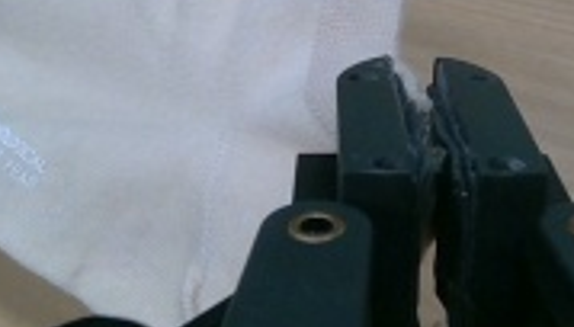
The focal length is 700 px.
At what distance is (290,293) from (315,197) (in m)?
0.023

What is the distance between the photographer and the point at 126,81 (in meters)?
0.169

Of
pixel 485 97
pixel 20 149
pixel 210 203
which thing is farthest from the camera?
pixel 20 149

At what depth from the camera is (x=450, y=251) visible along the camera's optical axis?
8.2cm

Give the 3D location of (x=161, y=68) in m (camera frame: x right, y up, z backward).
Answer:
(-0.029, 0.022, -0.166)

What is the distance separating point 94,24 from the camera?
174 millimetres

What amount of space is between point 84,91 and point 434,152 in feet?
0.364

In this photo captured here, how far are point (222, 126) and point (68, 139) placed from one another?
4.1cm

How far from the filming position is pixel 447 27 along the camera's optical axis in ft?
0.687

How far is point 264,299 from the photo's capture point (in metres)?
0.063

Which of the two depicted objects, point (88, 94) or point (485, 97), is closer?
point (485, 97)

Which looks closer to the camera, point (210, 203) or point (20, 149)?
point (210, 203)

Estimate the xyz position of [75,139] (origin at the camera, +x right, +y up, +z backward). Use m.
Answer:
(-0.049, 0.006, -0.170)

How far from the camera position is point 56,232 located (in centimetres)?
16.6

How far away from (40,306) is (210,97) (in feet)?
0.311

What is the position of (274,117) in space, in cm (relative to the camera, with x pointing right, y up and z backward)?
(-0.2, 1.0, -14.4)

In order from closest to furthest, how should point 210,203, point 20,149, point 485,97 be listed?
point 485,97 < point 210,203 < point 20,149

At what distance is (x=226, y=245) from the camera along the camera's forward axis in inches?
5.92

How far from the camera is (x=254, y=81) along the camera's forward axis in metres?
0.149

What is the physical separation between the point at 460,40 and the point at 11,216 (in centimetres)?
13.0

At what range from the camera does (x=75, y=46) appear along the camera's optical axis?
17.6 cm
